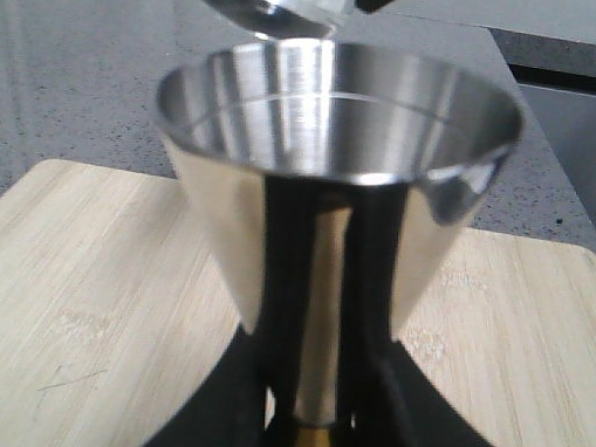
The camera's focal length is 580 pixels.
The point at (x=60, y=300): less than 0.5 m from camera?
Yes
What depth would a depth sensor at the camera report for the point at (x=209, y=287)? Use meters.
0.233 m
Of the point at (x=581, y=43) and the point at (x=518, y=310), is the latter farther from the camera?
No
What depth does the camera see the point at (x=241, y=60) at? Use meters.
0.095 m
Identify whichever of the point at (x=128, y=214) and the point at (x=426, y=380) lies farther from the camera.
The point at (x=128, y=214)
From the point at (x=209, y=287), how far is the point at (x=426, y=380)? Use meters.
0.157 m
